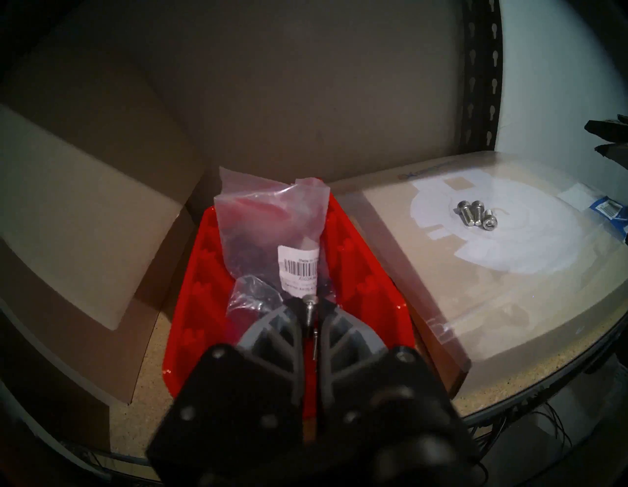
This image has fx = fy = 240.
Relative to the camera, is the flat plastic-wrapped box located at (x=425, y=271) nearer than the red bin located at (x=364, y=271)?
No.

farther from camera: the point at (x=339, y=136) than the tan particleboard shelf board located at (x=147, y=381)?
Yes.

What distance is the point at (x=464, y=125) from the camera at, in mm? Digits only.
324

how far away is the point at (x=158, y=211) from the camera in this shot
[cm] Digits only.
16.3

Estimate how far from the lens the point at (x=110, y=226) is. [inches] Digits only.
4.7

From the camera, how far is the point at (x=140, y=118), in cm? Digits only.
19.0

